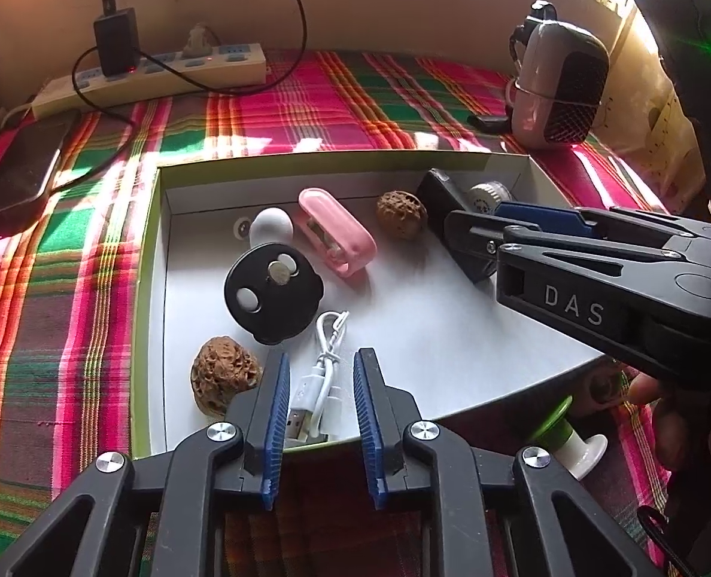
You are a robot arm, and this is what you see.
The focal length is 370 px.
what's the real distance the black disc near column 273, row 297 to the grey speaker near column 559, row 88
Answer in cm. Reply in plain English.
The segment joining the black disc near column 273, row 297 and the grey speaker near column 559, row 88 has a length of 29.8 cm.
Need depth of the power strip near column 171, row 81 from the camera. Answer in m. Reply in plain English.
The z-distance from the camera to the power strip near column 171, row 81 is 0.278 m.
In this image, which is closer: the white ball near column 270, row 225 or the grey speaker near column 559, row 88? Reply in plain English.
Of the white ball near column 270, row 225 and the grey speaker near column 559, row 88, the camera is closer to the white ball.
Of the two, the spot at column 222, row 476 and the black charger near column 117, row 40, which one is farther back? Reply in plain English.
When the spot at column 222, row 476 and the black charger near column 117, row 40 are compared by camera distance, the farther is the black charger near column 117, row 40.
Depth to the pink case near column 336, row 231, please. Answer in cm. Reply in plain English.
Seen from the camera, the pink case near column 336, row 231 lies at a depth of 17.1 cm.
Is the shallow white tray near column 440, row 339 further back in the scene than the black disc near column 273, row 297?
yes
